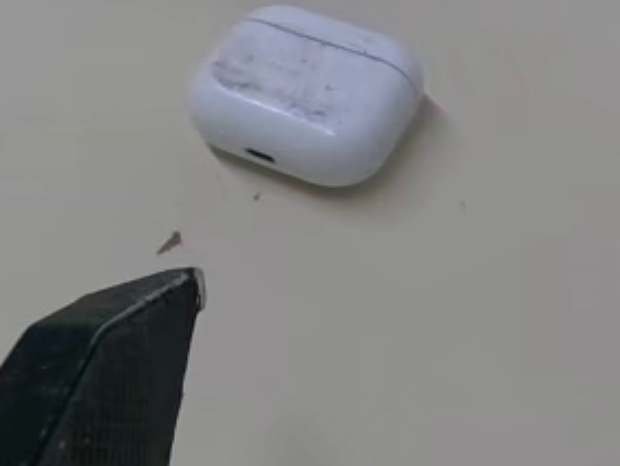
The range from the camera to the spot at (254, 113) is 19.8 centimetres.
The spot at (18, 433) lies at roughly 6.8 centimetres from the camera.
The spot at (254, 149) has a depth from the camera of 19.9 centimetres.
